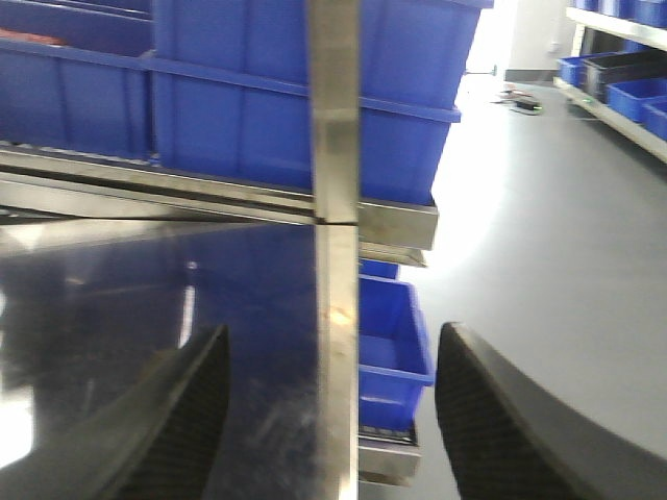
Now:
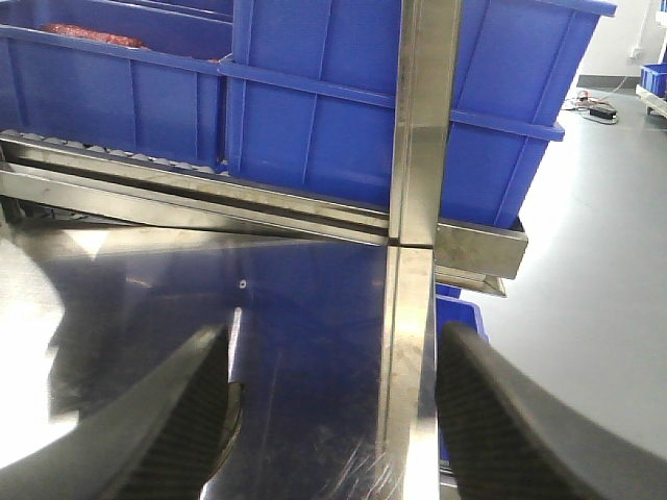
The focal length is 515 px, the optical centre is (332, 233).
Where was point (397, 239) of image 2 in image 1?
[323, 218]
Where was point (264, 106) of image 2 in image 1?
[190, 99]
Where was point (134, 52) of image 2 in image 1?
[59, 50]
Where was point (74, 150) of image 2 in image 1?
[2, 148]
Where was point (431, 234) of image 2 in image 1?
[354, 213]
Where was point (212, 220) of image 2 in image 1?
[146, 209]
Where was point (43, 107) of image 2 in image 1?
out of view
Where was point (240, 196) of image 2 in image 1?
[172, 185]
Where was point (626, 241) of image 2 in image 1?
[549, 221]
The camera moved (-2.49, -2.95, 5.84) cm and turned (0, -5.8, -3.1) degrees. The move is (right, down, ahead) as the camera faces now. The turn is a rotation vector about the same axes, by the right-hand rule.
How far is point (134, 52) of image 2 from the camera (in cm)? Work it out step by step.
In image 1: (59, 50)
Lens distortion: small
Without the rotation = (59, 50) rotated by (0, 5.8, 3.1) degrees = (132, 46)
Shift in y = 46 - 52 = -6 px, too small to triangulate
Estimated depth ≈ 74.7 cm
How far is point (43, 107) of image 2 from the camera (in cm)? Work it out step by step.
In image 1: out of view, so can't triangulate
Estimated depth ≈ 83.9 cm
